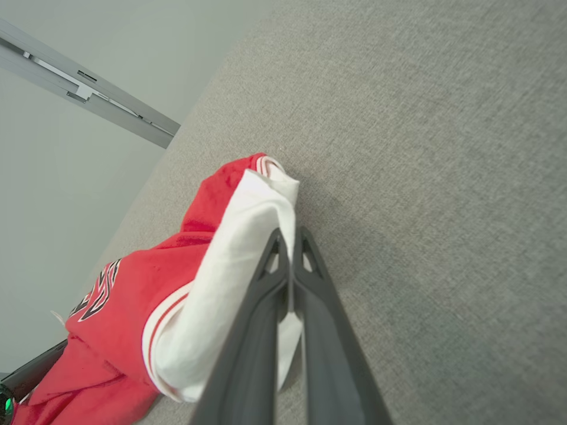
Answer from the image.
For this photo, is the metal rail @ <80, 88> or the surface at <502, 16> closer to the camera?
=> surface at <502, 16>
